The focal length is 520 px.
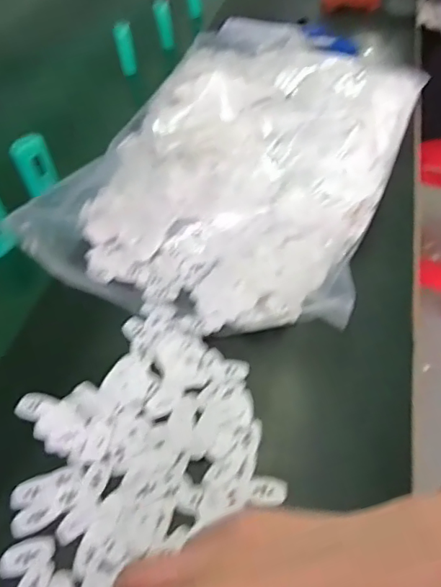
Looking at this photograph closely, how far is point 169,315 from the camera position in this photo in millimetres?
472

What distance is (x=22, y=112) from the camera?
945 millimetres

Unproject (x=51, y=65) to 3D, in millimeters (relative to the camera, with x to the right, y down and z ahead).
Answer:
(-311, -425, 952)

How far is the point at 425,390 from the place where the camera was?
1257 millimetres

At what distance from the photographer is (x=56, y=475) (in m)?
0.38

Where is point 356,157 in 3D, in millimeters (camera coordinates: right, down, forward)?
(138, -138, 507)

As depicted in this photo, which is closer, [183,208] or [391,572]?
[391,572]

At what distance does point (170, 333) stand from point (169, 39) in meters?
0.59

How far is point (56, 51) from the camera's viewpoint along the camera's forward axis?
0.95 meters

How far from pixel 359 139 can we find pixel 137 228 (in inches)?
9.69

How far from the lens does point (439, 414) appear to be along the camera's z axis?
1238 millimetres

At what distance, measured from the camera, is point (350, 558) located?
0.739ft

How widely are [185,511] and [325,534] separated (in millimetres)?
157

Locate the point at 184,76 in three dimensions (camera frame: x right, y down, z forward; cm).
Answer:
(-4.4, -27.3, 63.4)

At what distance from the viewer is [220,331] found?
45.3 centimetres

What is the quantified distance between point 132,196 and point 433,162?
78.9 cm

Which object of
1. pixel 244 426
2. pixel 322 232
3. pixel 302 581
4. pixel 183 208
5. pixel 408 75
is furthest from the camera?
pixel 408 75

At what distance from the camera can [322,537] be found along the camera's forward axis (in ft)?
0.75

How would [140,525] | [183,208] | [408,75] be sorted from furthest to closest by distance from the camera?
1. [408,75]
2. [183,208]
3. [140,525]

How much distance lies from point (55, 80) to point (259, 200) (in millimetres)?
646

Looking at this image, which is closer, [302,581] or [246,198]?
[302,581]

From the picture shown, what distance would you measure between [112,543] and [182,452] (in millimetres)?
73

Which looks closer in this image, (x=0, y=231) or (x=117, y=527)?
(x=117, y=527)
